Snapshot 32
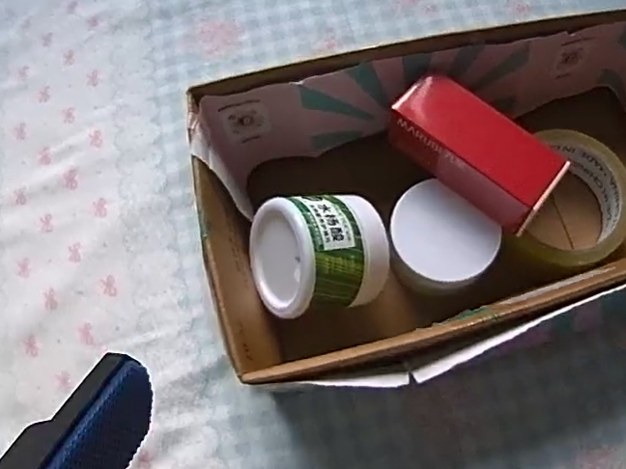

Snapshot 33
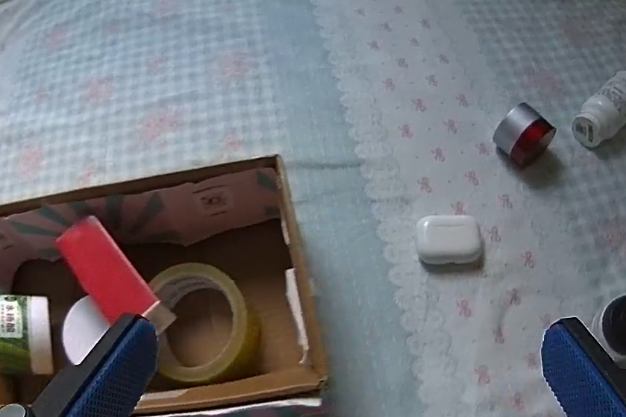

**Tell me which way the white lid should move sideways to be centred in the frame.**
Right.

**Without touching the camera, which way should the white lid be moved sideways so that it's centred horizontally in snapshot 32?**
Left.

